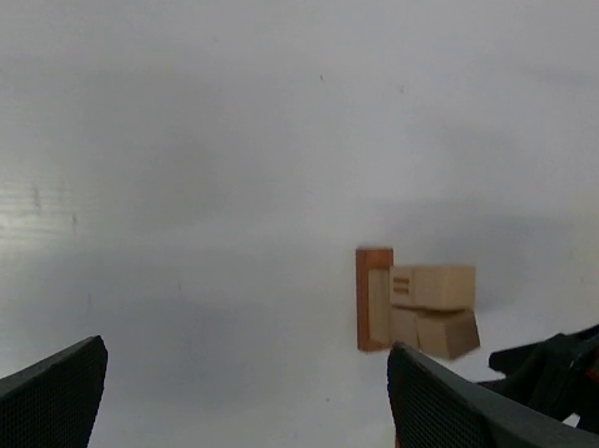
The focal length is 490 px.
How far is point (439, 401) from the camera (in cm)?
10.3
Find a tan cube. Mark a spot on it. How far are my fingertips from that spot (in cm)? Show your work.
Where the fingertips would meet: pixel (243, 346), depth ≈ 14.9 cm
Tan cube: pixel (446, 334), depth ≈ 33.3 cm
Forward = object depth − fingertip depth = 33.3 − 14.9 = 18.4 cm
Right of the fingertips ≈ 13.1 cm
Down from the fingertips ≈ 1.4 cm
Distance = √(forward² + right² + down²) = √(18.4² + 13.1² + 1.4²) = 22.6 cm
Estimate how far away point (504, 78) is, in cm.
47.4
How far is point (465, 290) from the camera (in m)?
0.338
